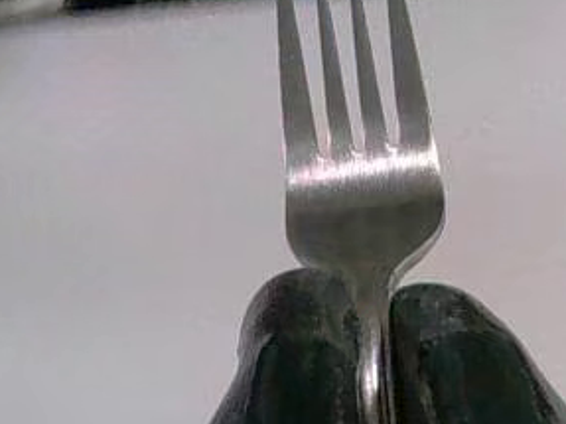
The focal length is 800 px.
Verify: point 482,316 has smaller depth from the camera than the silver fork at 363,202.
yep

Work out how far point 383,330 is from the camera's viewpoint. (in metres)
around 0.107 m

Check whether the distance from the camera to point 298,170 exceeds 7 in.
nope

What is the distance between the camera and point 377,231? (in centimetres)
around 11.9 cm

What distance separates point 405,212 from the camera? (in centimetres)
around 12.0 cm

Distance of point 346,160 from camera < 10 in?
yep

